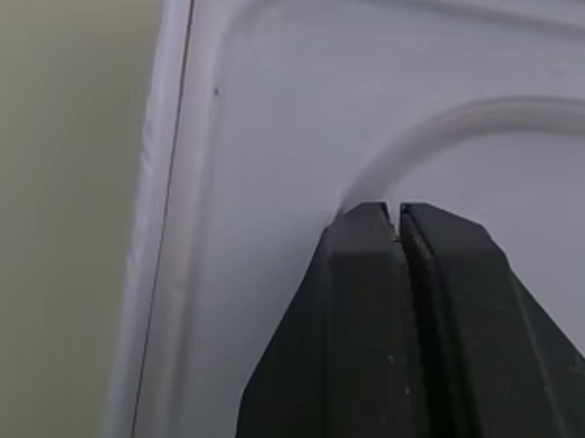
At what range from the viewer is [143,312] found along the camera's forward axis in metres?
0.094

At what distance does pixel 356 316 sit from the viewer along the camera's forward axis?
69 millimetres

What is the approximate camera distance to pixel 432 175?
102mm

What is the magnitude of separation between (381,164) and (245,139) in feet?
0.060

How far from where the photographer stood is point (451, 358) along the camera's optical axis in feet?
0.215

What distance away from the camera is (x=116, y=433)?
9.0 cm

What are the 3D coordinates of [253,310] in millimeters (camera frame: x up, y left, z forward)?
(-11, 5, 92)

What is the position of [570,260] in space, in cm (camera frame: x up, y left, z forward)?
(-0.6, -3.9, 10.5)

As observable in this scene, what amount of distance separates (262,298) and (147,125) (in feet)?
0.086

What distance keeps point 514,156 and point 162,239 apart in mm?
49

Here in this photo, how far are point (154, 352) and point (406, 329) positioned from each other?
3.6cm

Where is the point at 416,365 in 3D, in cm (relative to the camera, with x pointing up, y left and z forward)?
(-1.3, -1.1, 6.7)

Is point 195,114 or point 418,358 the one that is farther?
point 195,114

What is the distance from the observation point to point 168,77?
0.319ft

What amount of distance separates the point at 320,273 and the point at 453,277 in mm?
13

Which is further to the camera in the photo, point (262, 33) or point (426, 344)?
point (262, 33)

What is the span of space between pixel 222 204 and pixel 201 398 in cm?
2.4

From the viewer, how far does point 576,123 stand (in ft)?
0.338

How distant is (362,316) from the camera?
0.226ft

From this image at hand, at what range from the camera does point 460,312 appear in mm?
68
